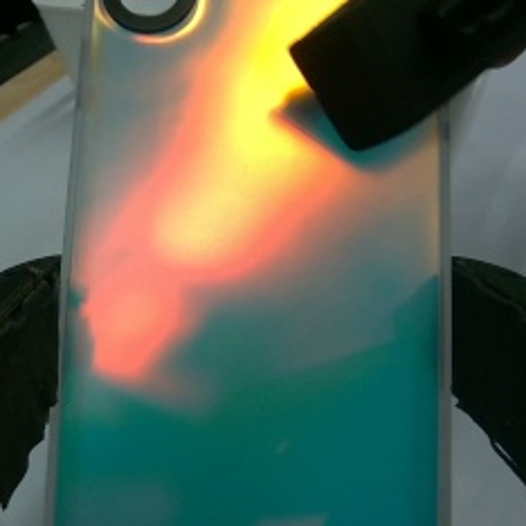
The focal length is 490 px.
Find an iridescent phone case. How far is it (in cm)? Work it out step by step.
Location: (248, 423)
Endpoints: (66, 269), (441, 269)
Span in the image = 441 - 66 = 375 px
Physical span ~ 6.4 cm
Depth = focal length * physical span / span in the image = 490 * 6.4 / 375 = 8.4 cm
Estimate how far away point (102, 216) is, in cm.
8.5
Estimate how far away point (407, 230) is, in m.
0.084
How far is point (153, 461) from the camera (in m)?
0.082
